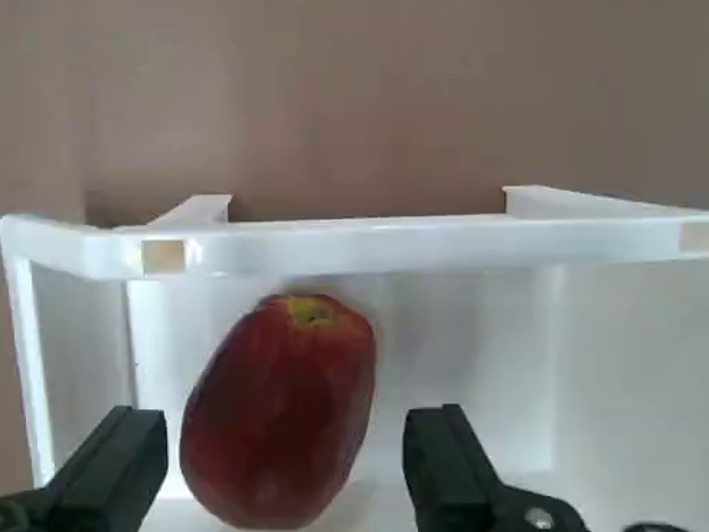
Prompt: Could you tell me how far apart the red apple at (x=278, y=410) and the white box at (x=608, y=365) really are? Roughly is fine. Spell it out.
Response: Fourteen centimetres.

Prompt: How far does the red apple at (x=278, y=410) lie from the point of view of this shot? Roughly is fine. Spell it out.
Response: Nineteen centimetres.

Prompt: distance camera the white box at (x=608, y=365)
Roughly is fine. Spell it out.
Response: Twenty-three centimetres.

